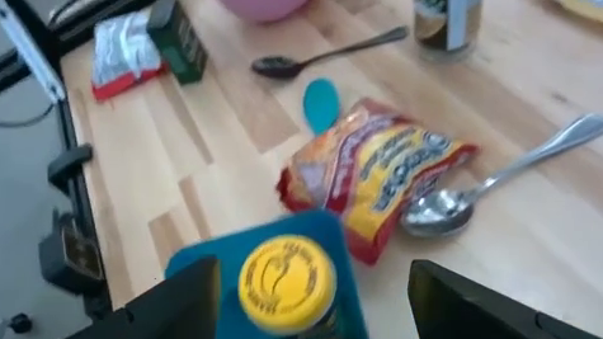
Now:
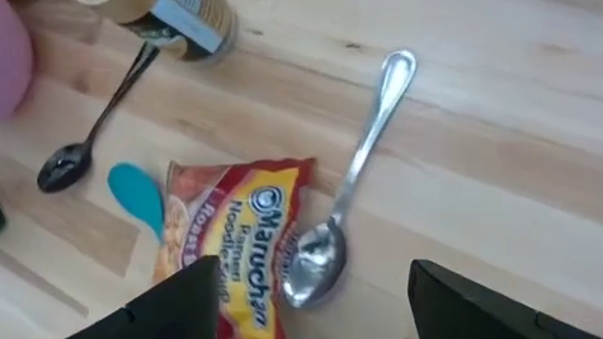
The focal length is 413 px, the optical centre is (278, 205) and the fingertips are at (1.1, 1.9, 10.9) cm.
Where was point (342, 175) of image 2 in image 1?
[494, 170]
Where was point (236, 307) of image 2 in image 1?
[368, 189]
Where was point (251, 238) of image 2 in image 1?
[412, 151]
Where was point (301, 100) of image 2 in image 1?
[493, 112]
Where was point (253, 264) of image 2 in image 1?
[404, 164]
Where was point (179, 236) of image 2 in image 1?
[351, 127]
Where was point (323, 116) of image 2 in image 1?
[505, 127]
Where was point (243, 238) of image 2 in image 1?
[405, 147]
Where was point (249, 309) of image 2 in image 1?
[378, 194]
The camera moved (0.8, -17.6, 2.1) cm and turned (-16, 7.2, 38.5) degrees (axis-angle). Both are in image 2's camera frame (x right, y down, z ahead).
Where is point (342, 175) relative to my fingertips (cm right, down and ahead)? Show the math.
Match in image 1: (494, 170)
Lens distortion: small
With the camera's turn undone = (494, 170) rotated by (16, -7.2, -38.5) degrees = (344, -61)
Disparity in y = -61 - 175 = -236 px
Pixels from centre = -61 - 205 = -266 px
Depth = (focal length * move down - pixels from centre * move ahead) / disparity = (413 * (-17.6) - (-266) * 2.1) / (-236) = (-7268.8 - (-558.6)) / (-236) = -6710.2 / (-236) = 28.4 cm
Right of the camera = (x - centre x) * depth / focal length = (342 - 278) * 28.4 / 413 = 4.4 cm
Down from the camera = (y - centre y) * depth / focal length = (175 - 205) * 28.4 / 413 = -2.1 cm
From the fingertips = (right, down, depth) - fingertips = (4.4, -2.1, 28.4) - (1.1, 1.9, 10.9) = (3.3, -4.0, 17.5) cm
Is that point where the fingertips would close? no
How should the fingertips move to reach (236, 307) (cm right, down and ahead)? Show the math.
Match in image 1: (368, 189)
Lens distortion: small
With the camera's turn undone = (368, 189) rotated by (16, -7.2, -38.5) degrees = (253, 40)
Disparity in y = 40 - 307 = -267 px
Pixels from centre = 40 - 205 = -165 px
Depth = (focal length * move down - pixels from centre * move ahead) / disparity = (413 * (-17.6) - (-165) * 2.1) / (-267) = (-7268.8 - (-346.5)) / (-267) = -6922.3 / (-267) = 25.9 cm
Right of the camera = (x - centre x) * depth / focal length = (236 - 278) * 25.9 / 413 = -2.6 cm
Down from the camera = (y - centre y) * depth / focal length = (307 - 205) * 25.9 / 413 = 6.4 cm
From the fingertips = (right, down, depth) - fingertips = (-2.6, 6.4, 25.9) - (1.1, 1.9, 10.9) = (-3.7, 4.5, 15.0) cm
Is that point where the fingertips would close? no
